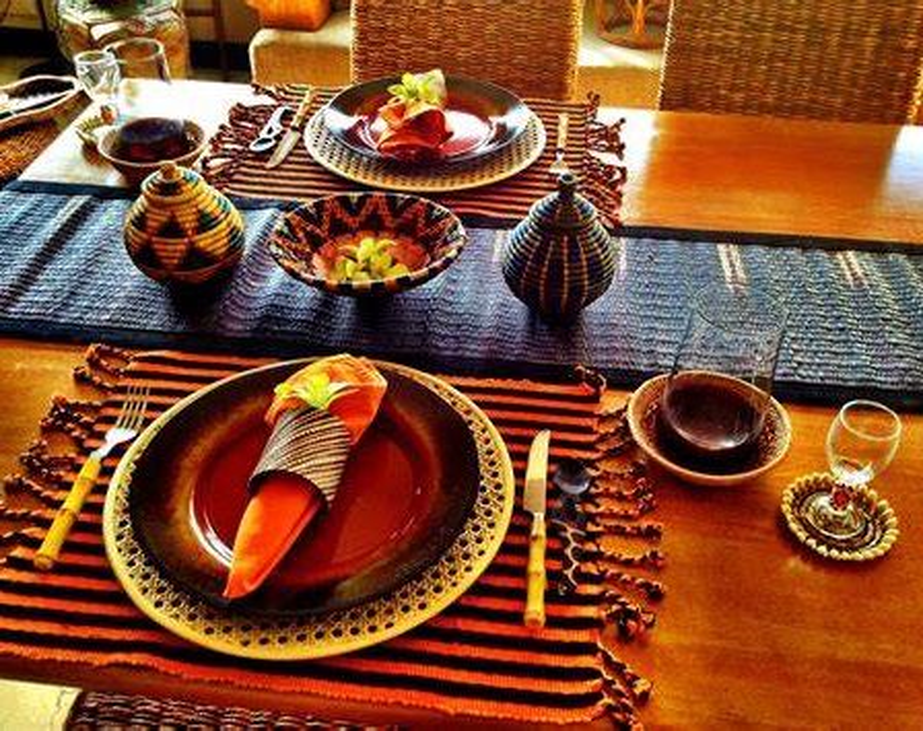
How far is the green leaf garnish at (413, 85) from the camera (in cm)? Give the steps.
Opposite edges: (388, 92), (446, 86)
Real size ≈ 7.8 cm
Size in the image = √((446 − 388)² + (92 − 86)²) = 58 px
Focal length ≈ 930 px
Depth = focal length × real size / size in the image = 930 × 7.8 / 58 = 125.1 cm
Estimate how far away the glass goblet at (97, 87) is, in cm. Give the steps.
Opposite edges: (90, 50), (110, 123)
Real size ≈ 10.2 cm
Size in the image = √((110 − 90)² + (123 − 50)²) = 76 px
Depth = focal length × real size / size in the image = 930 × 10.2 / 76 = 124.8 cm
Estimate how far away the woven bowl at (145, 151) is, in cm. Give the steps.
Opposite edges: (107, 162), (201, 127)
Real size ≈ 12.7 cm
Size in the image = √((201 − 107)² + (162 − 127)²) = 100 px
Depth = focal length × real size / size in the image = 930 × 12.7 / 100 = 118.1 cm
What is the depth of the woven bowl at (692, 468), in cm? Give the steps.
Opposite edges: (625, 416), (790, 447)
Real size ≈ 14.6 cm
Size in the image = √((790 − 625)² + (447 − 416)²) = 168 px
Depth = focal length × real size / size in the image = 930 × 14.6 / 168 = 80.8 cm
